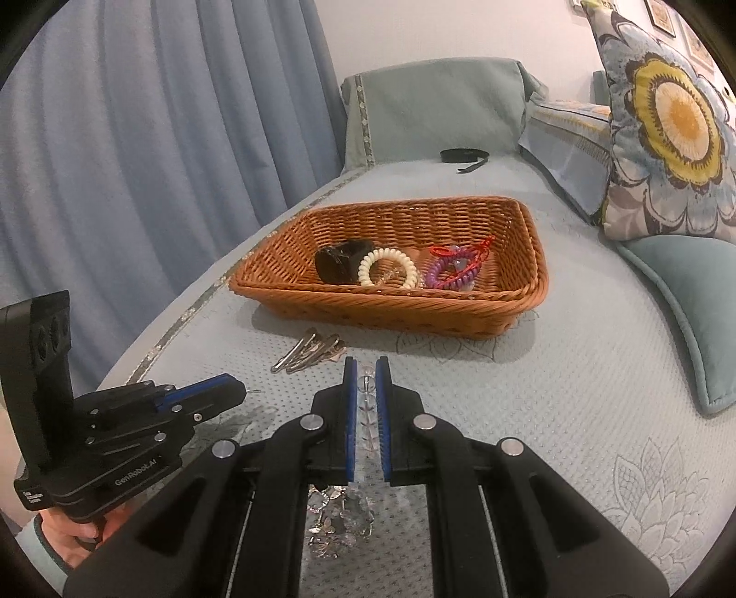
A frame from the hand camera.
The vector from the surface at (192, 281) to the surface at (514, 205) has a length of 27 inches.
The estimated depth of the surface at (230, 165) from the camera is 26 inches.
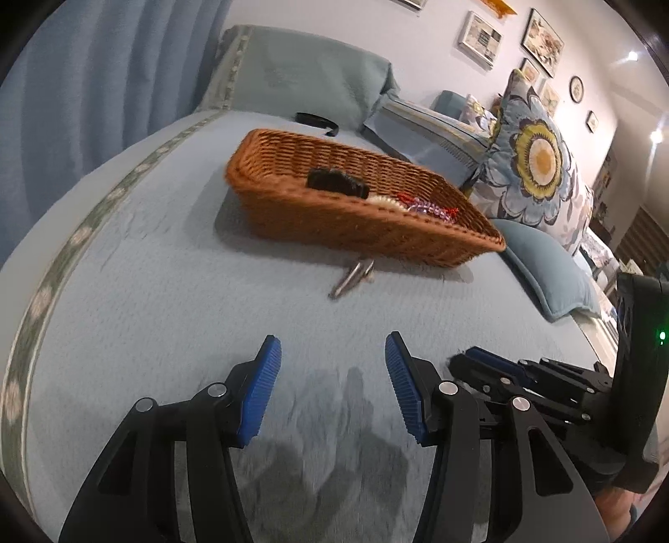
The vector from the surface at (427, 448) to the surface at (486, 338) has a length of 5 inches.
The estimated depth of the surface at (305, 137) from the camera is 12 inches.
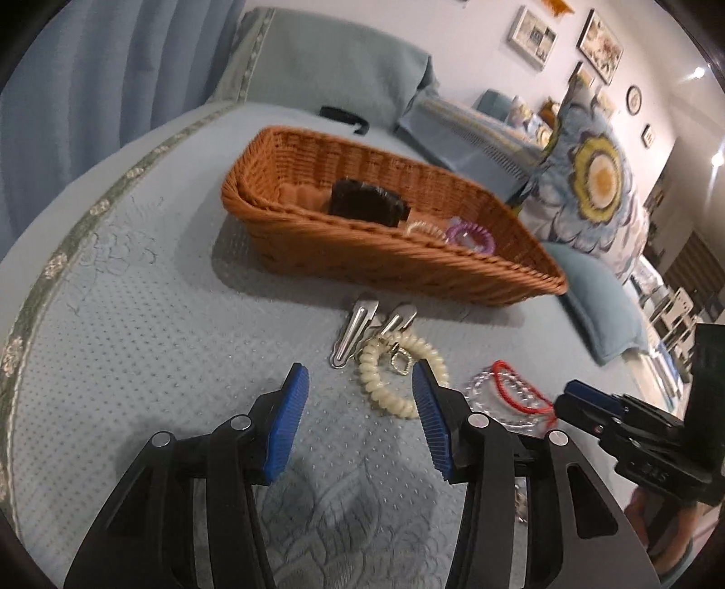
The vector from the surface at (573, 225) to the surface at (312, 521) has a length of 23 inches.
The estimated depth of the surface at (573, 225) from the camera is 16 inches.
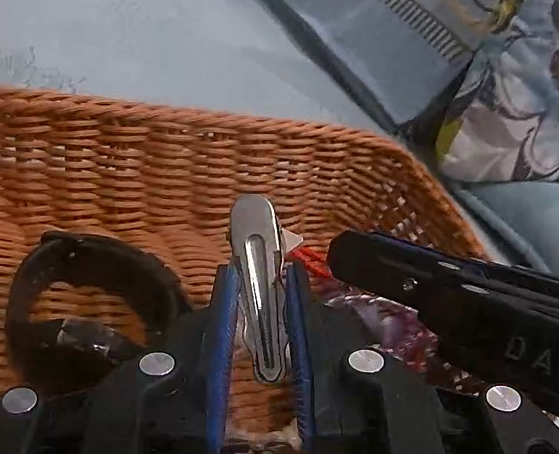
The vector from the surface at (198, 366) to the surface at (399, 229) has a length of 8 inches.
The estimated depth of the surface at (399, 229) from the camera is 10 inches.
